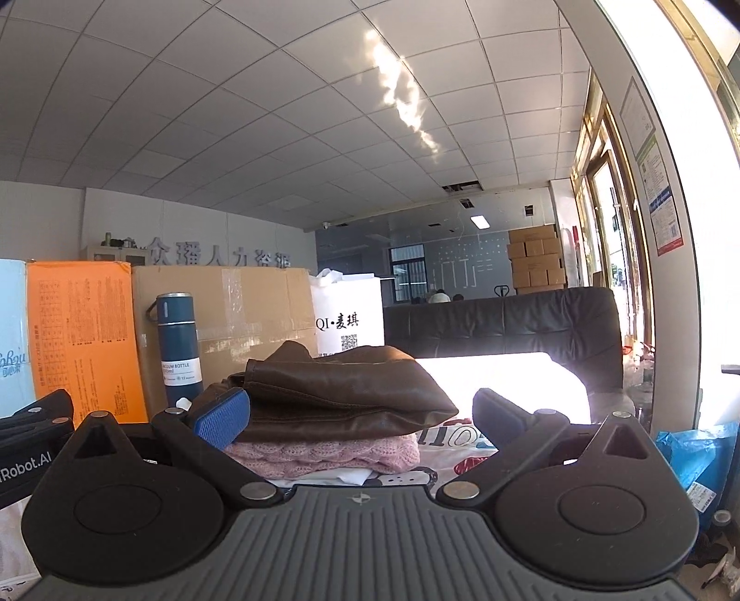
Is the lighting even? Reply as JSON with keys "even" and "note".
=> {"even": false, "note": "Strong daylight comes in from the right, leaving some areas overexposed and others in shadow."}
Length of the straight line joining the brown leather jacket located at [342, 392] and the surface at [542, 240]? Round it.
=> About 4.0 meters.
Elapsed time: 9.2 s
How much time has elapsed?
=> 9.2 seconds
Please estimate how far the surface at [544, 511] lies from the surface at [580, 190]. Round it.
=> I'd say 5.1 meters.
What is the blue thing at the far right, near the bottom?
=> It is a blue plastic bag.
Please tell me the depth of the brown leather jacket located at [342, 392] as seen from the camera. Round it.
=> The depth is 0.3 meters.
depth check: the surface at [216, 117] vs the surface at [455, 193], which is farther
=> The surface at [455, 193] lies farther out.
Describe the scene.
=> A gripper is in the foreground, facing a pile of folded items with a dark brown, leather-like one on top. Boxes, a white bag and a dark blue bottle stand behind and to the left, with a black sofa and stacked cartons farther back. The room has a tiled ceiling, and sunlight comes in through the glass on the right.
